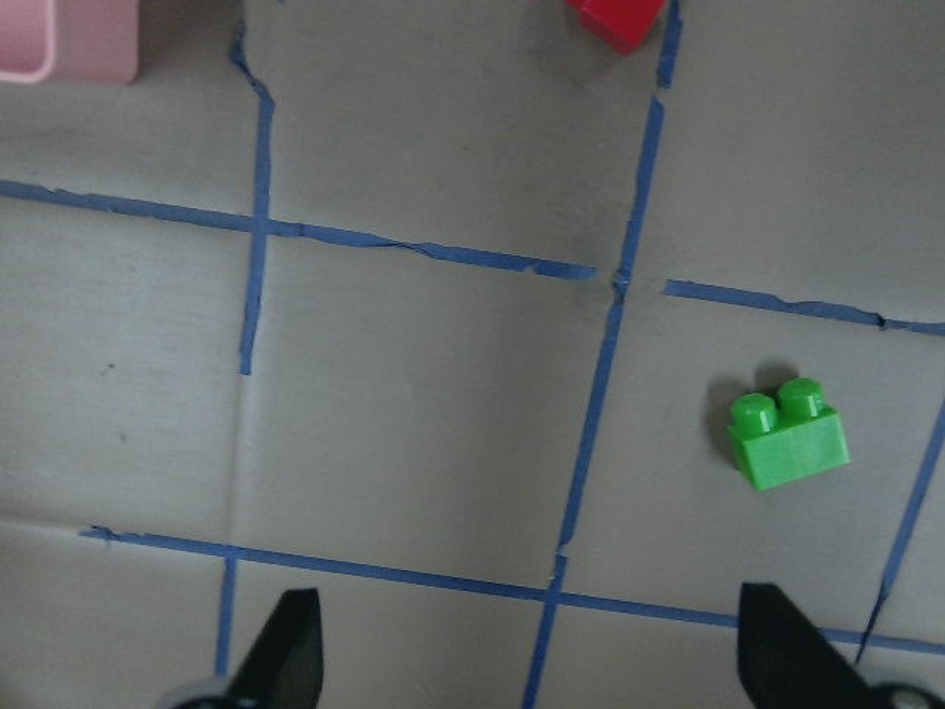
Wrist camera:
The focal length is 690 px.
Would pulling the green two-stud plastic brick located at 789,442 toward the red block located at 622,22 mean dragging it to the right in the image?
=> no
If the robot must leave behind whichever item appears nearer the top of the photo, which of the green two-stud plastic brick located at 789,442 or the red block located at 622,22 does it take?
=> the green two-stud plastic brick
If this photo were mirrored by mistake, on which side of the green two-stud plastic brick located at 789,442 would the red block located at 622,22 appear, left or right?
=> right
